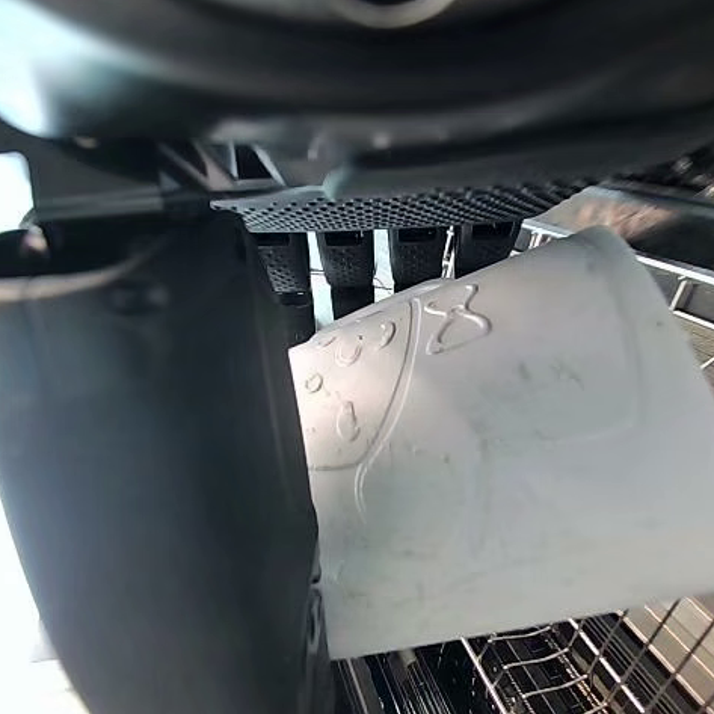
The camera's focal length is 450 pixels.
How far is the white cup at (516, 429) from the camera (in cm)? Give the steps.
True span ~ 6.1 cm
Edges: (487, 269), (552, 620)
Apparent span = sqrt((552 - 487)**2 + (620 - 269)**2) = 357 px
Distance from the camera = focal length * true span / apparent span = 450 * 6.1 / 357 = 7.7 cm
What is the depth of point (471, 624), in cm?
7.3
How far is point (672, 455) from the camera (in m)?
0.068
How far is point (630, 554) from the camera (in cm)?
6.8
